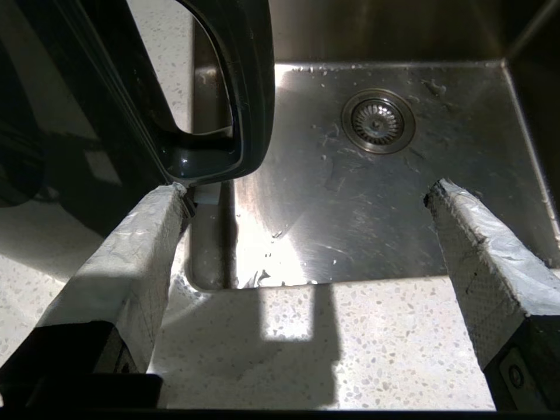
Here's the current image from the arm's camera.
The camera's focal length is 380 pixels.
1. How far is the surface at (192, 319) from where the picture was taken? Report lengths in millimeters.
The z-distance from the camera to the surface at (192, 319) is 269 mm.
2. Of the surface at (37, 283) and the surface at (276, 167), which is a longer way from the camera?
From the camera's viewpoint, the farther of the surface at (37, 283) and the surface at (276, 167) is the surface at (276, 167).
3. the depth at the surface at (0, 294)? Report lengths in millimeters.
The depth of the surface at (0, 294) is 265 mm.
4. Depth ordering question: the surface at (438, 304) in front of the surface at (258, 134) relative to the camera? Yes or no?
No.
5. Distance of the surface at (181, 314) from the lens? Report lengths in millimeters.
The estimated depth of the surface at (181, 314) from the camera is 269 mm.
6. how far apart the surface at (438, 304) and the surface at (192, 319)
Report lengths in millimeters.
The segment joining the surface at (438, 304) and the surface at (192, 319) has a length of 180 mm.
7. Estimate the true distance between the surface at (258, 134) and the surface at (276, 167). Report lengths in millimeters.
The distance of the surface at (258, 134) from the surface at (276, 167) is about 387 mm.
